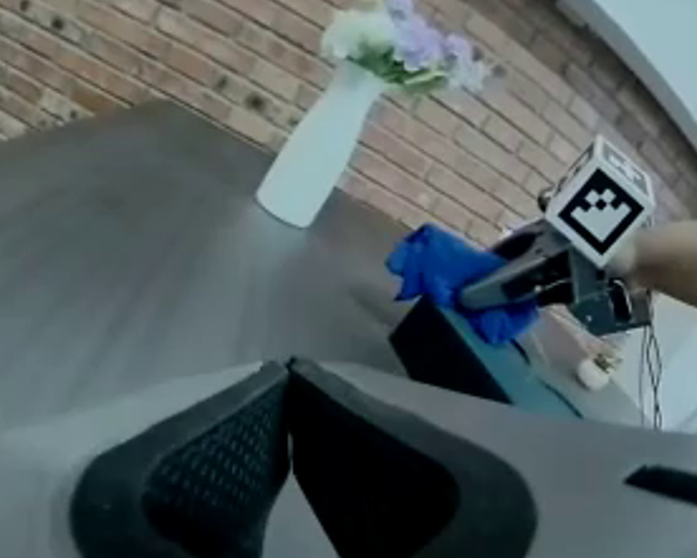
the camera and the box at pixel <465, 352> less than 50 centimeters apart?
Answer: Yes
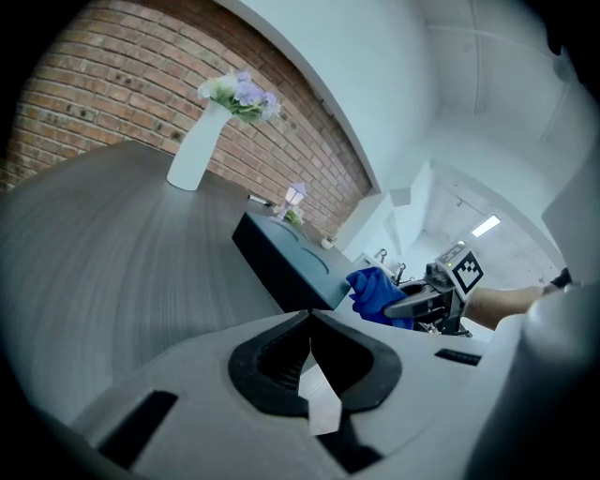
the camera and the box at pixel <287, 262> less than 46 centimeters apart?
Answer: Yes
